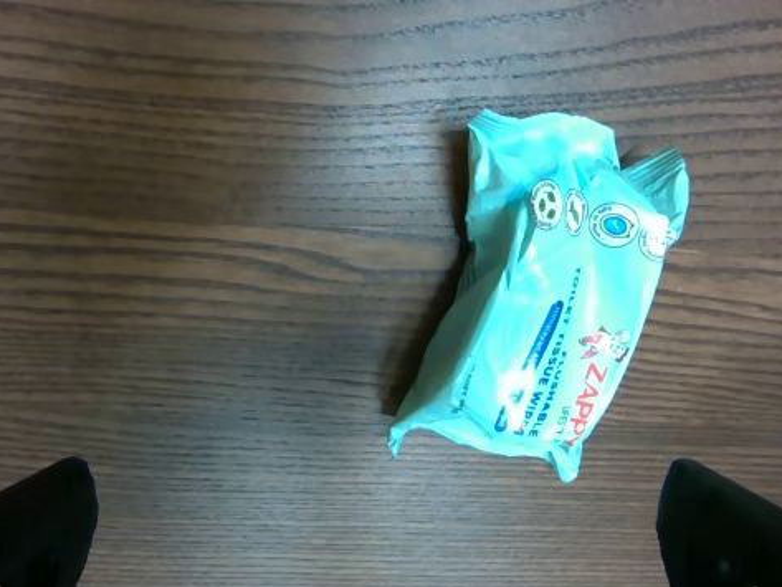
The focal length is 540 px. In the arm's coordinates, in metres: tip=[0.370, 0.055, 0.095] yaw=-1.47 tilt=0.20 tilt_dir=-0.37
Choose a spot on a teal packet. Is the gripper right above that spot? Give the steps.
Teal packet: pixel (576, 222)
Going straight down, the gripper lands at: (339, 312)
Error right in the image ≈ 0.069 m
Error up in the image ≈ 0.037 m
Image right, in the arm's axes = (cos(yaw), sin(yaw)) = (cos(-1.47), sin(-1.47)) = (0.101, -0.995)
Image up, in the arm's axes = (-sin(yaw), cos(yaw)) = (0.995, 0.101)
Move = error right × image right + error up × image up = 0.069 × (0.101, -0.995) + 0.037 × (0.995, 0.101) = (0.044, -0.065) m
New position = tip + move = (0.370, 0.055) + (0.044, -0.065) = (0.414, -0.010) m
Distance to move = √(0.044² + (-0.065)²) = 0.078 m
Lined up (within 0.02 m)? 0.078 ≥ 0.02, so no
